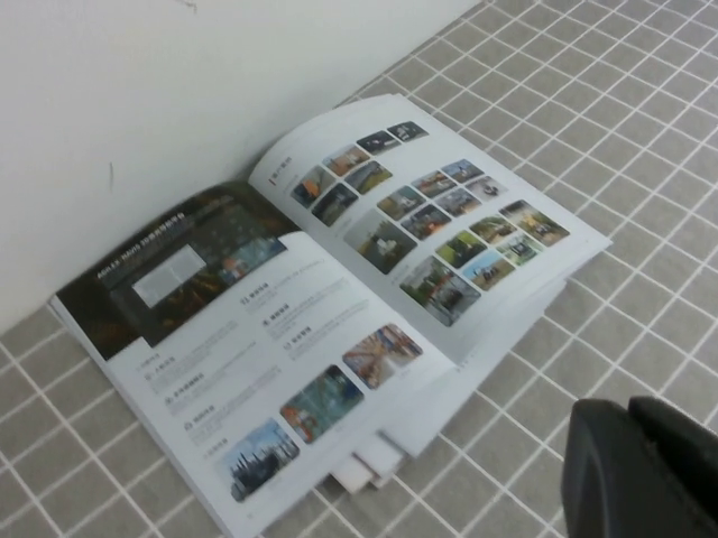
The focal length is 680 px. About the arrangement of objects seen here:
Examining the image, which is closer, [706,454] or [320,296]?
[706,454]

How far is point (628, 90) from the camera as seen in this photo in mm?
748

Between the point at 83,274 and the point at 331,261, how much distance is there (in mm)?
218

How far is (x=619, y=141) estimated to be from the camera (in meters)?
0.70

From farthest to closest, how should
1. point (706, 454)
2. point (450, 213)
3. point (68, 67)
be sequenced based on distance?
point (450, 213) > point (68, 67) > point (706, 454)

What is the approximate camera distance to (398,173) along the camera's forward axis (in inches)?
24.70

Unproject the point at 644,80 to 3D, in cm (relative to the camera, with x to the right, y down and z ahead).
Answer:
(32.1, -22.1, 75.8)

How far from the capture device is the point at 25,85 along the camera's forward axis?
45.4cm

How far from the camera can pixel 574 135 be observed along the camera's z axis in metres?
0.71

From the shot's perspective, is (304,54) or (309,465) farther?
(304,54)

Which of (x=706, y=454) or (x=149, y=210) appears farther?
(x=149, y=210)

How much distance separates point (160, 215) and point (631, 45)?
1.873 ft

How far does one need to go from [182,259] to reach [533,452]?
32.8cm

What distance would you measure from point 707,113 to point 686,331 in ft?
0.95

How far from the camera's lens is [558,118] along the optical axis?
72.2 cm

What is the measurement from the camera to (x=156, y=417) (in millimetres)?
518

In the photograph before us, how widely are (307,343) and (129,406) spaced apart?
146 mm

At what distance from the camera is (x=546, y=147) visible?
2.285 feet

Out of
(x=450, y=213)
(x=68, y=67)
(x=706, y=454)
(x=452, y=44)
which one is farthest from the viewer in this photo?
(x=452, y=44)

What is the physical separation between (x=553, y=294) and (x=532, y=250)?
0.04 metres

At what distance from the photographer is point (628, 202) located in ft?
2.13

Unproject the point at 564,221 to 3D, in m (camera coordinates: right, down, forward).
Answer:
(0.193, -0.053, 0.626)

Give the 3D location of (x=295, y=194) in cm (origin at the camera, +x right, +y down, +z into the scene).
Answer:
(-5.5, -7.8, 62.8)
